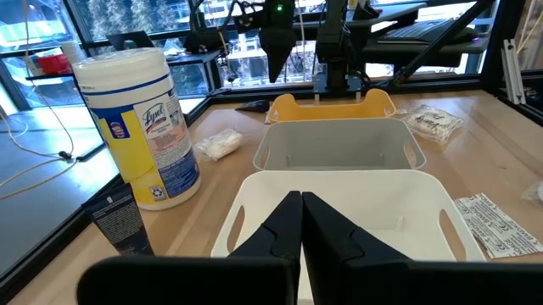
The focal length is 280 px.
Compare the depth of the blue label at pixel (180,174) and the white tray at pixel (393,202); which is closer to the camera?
The white tray
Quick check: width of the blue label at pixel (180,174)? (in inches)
2 inches
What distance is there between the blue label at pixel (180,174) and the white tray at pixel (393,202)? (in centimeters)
28 centimeters
